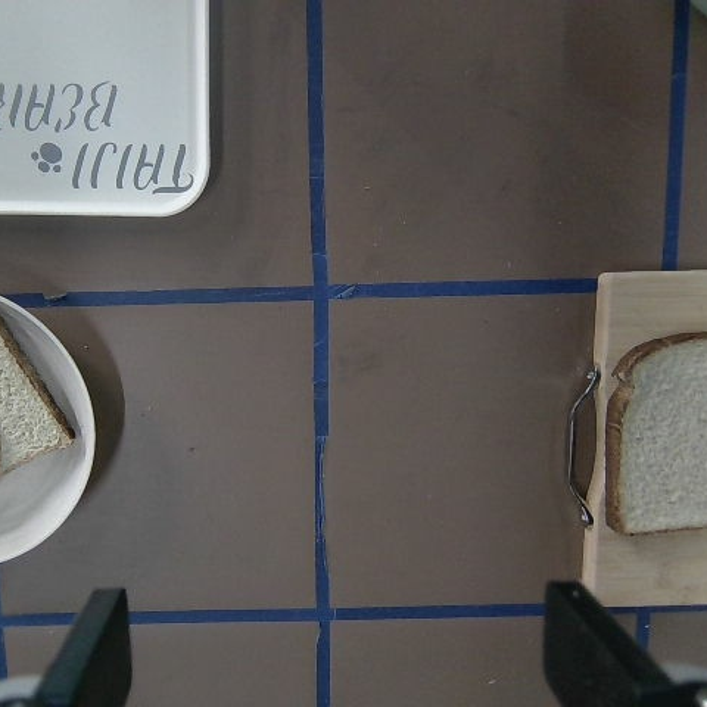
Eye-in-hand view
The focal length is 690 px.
1. to reach the bread near (679, 404) do the jaws go right?
yes
2. What's the forward offset of the bread near (679, 404) from the fingertips along the tool axis (centimeters)? Round it. Reply in plain English.
Close to 30 cm.
